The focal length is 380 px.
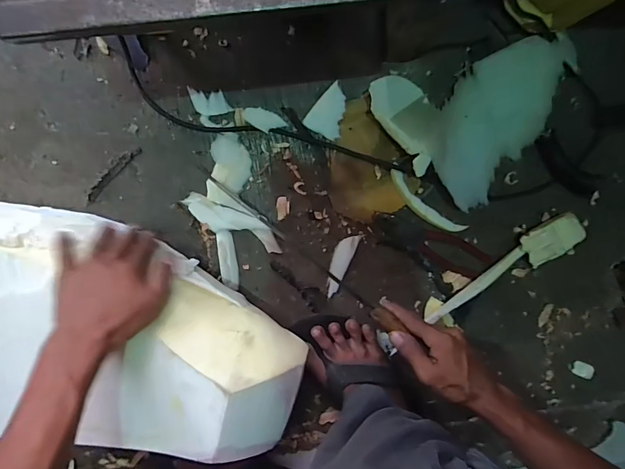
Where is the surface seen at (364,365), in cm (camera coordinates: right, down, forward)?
(7.8, 19.7, 56.5)

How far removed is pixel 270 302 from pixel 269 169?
0.643 ft

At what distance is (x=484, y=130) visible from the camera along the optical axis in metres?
0.54

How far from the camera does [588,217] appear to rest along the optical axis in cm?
59.2

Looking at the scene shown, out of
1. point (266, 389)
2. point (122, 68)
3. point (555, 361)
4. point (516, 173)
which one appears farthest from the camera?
point (555, 361)

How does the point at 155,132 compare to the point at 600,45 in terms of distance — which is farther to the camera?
the point at 600,45

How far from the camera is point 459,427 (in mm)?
641

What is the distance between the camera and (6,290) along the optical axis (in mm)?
435

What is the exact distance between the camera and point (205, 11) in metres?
0.28

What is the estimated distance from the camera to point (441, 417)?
636mm

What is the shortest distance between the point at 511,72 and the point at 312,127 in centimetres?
28.5

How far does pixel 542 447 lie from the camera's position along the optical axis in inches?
15.72

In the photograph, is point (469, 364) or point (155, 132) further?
point (155, 132)

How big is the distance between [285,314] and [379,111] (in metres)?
0.32

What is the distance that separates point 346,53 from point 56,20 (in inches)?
13.67

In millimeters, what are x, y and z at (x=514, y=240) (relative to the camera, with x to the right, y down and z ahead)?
(312, 9, 581)

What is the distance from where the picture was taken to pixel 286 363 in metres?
0.46

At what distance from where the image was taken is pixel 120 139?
0.51 meters

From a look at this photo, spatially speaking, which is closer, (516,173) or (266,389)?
(266,389)

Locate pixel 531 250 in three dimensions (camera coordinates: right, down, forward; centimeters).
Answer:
(33.0, 2.4, 56.7)

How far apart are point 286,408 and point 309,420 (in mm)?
162

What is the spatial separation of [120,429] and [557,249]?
64.5cm

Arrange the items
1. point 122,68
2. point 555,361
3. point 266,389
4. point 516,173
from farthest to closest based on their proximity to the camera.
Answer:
1. point 555,361
2. point 516,173
3. point 122,68
4. point 266,389
